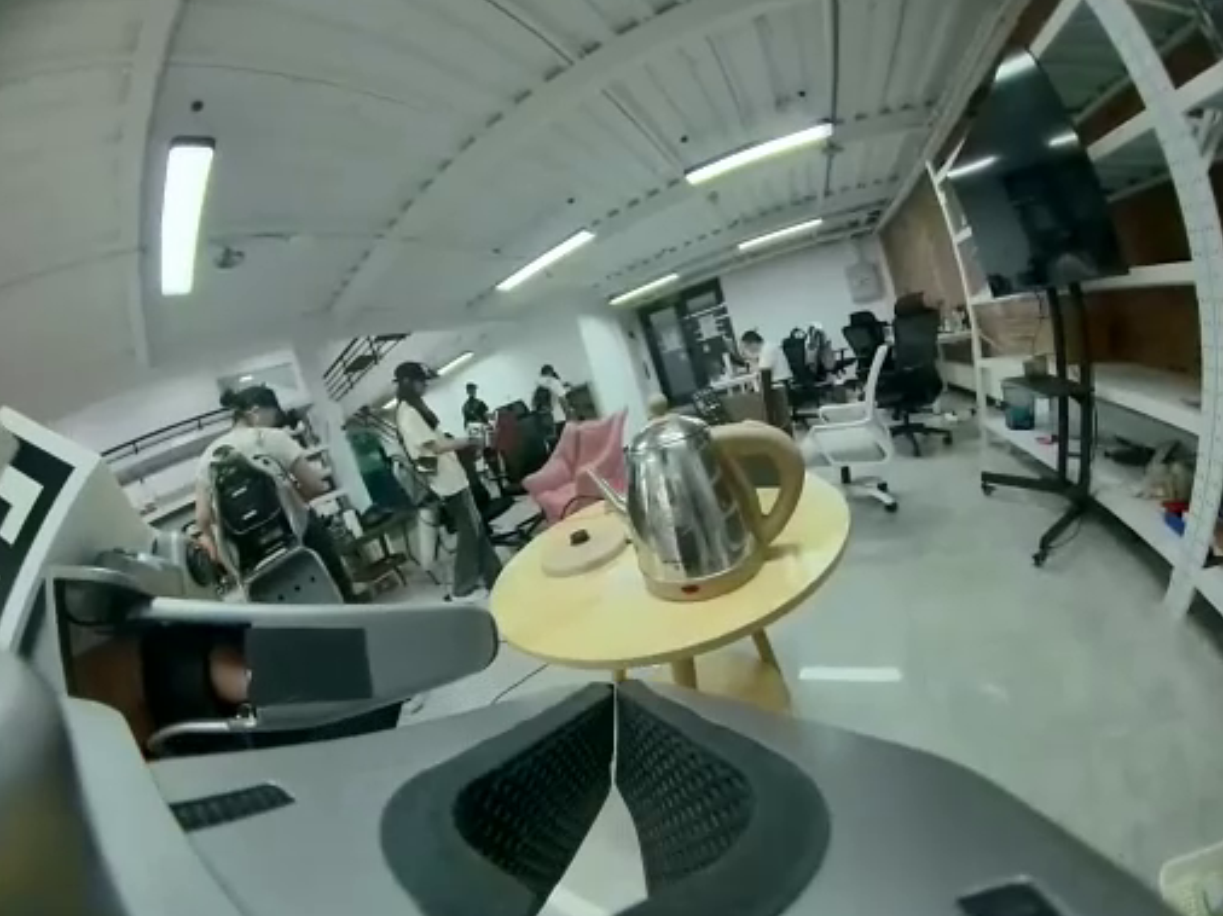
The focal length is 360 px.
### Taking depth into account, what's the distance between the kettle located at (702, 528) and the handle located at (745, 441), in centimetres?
10.5 cm

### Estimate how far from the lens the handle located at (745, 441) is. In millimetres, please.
376 mm

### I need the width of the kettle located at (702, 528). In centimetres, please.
20.3 cm

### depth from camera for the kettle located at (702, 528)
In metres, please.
0.381 m

